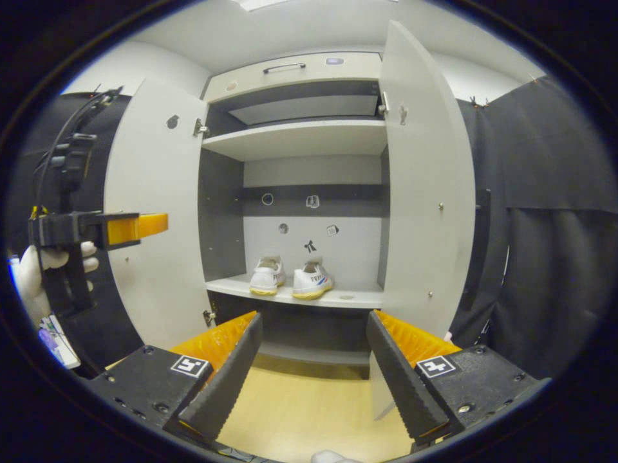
The camera is separated from the spot at (309, 284) by 435 mm.
From where the picture was taken, the spot at (172, 310) is about 362 mm away.
The spot at (309, 284) and the spot at (324, 136) are 402 mm apart.
Between the spot at (452, 356) and the spot at (143, 302), the more distant from the lens is the spot at (143, 302).
